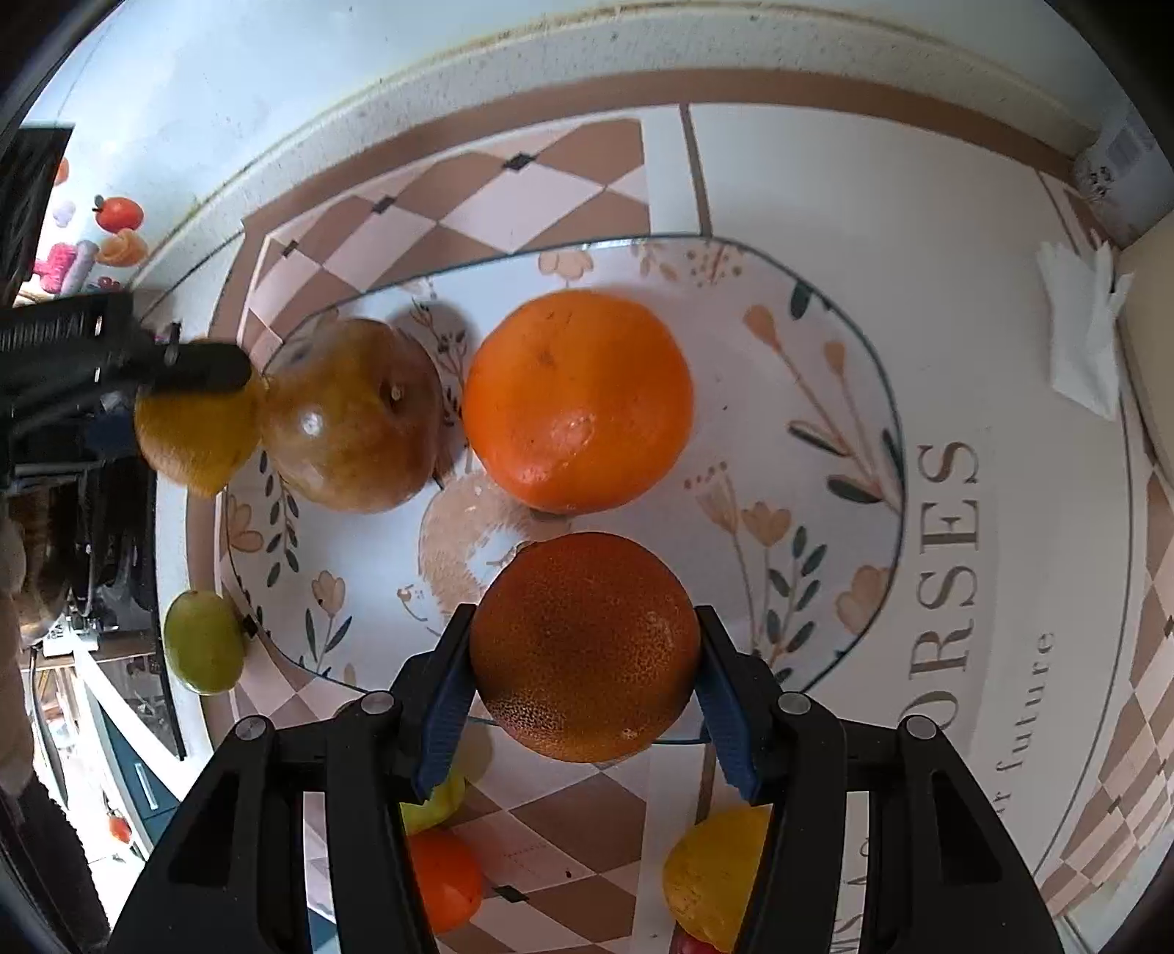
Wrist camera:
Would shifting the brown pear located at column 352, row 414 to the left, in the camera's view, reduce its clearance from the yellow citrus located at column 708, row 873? no
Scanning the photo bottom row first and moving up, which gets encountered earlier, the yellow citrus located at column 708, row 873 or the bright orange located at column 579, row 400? the yellow citrus
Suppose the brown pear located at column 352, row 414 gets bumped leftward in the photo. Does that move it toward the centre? no
